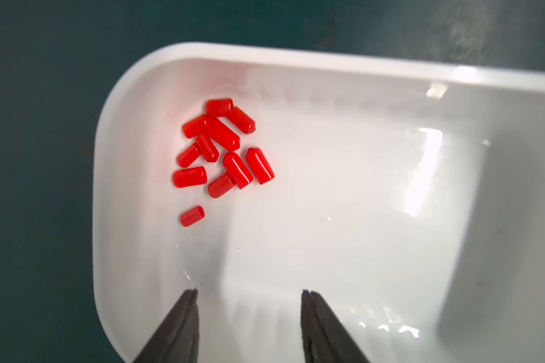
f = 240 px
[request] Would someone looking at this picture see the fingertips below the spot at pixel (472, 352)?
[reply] No
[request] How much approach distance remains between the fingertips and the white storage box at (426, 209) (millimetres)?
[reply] 65 mm
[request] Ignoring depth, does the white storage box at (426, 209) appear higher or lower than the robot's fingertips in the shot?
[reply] Higher
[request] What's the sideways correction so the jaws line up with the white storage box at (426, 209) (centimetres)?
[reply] Right: 11.2 cm
